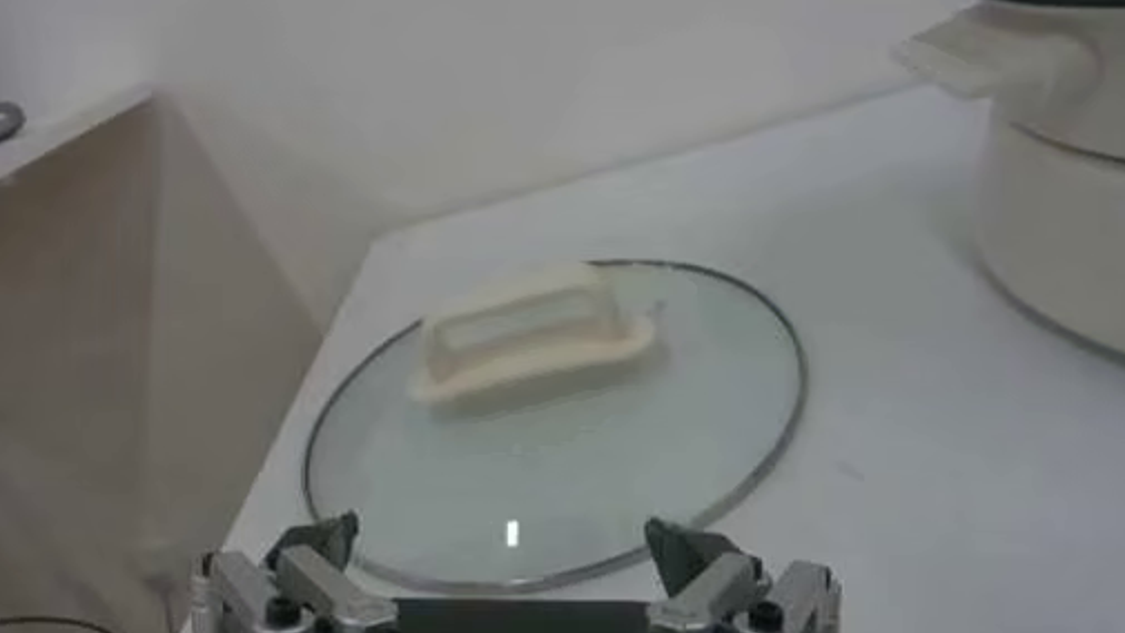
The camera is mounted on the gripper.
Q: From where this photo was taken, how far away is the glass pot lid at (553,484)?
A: Along the camera's viewing axis, the glass pot lid at (553,484) is 34.9 centimeters out.
